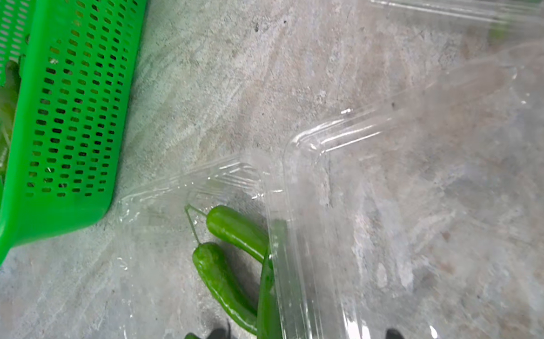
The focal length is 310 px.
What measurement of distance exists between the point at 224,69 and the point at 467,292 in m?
0.237

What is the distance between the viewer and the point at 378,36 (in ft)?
0.682

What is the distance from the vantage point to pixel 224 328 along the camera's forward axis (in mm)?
251

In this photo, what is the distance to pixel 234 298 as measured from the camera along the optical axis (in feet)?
0.754

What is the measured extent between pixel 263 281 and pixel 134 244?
0.158 meters

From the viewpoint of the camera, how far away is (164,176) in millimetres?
300

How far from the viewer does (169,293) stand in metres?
0.283

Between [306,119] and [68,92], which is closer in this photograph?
[306,119]

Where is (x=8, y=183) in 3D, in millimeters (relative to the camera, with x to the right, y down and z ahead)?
(-173, 9, 234)

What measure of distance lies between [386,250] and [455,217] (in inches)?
1.79

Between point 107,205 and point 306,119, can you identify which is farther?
point 107,205

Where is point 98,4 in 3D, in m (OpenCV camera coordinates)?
(-0.141, -0.128, 0.281)

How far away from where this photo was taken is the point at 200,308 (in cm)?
26.4

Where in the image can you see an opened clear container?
(415, 178)

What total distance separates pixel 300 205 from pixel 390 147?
0.241 feet

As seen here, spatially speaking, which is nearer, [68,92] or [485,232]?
[485,232]

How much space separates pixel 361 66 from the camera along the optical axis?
0.212 meters

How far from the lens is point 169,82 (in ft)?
1.016
